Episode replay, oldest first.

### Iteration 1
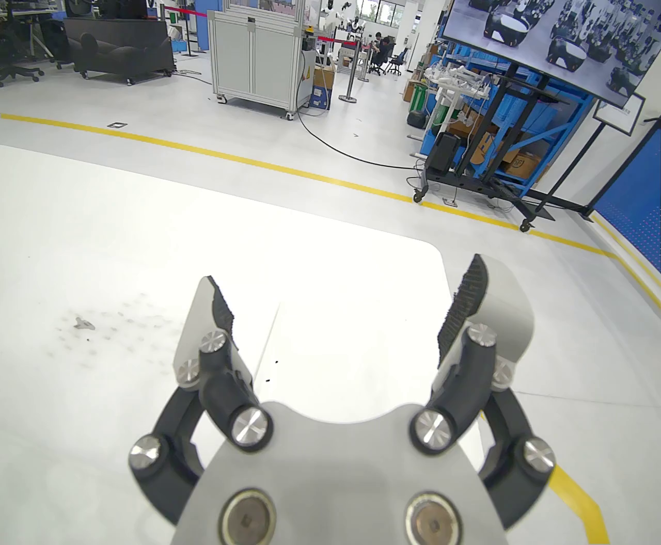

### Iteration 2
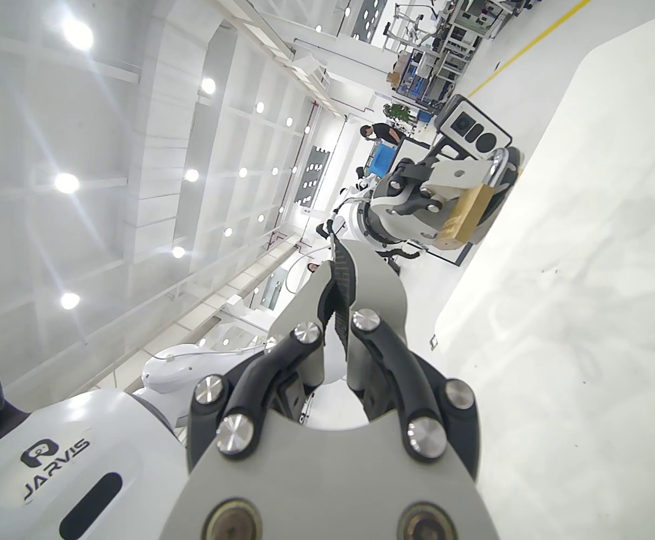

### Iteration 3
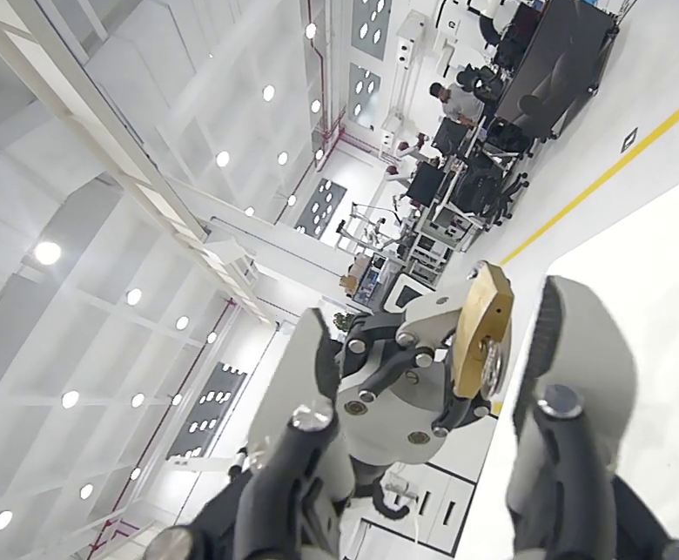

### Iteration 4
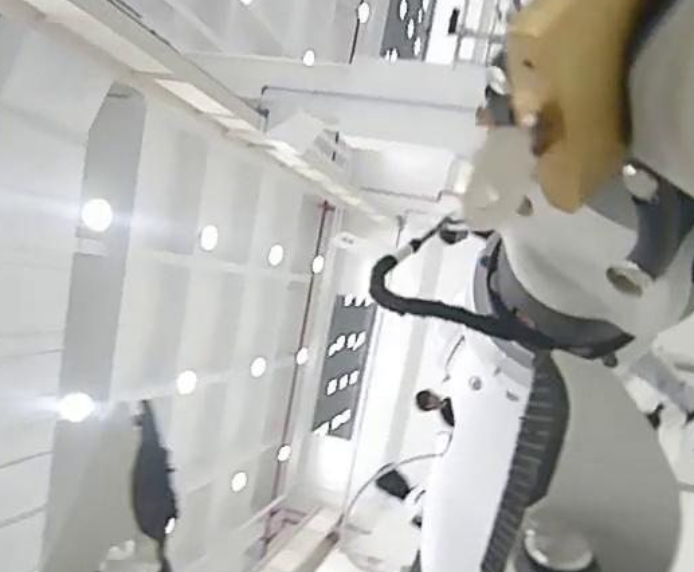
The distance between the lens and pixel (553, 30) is 0.145 m.
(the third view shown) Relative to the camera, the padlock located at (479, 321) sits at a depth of 0.149 m.
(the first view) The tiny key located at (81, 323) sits 0.235 m from the camera.
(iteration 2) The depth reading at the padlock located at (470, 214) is 0.136 m.
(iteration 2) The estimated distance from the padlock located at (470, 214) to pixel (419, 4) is 6.535 m.
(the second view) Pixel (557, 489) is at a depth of 0.220 m.
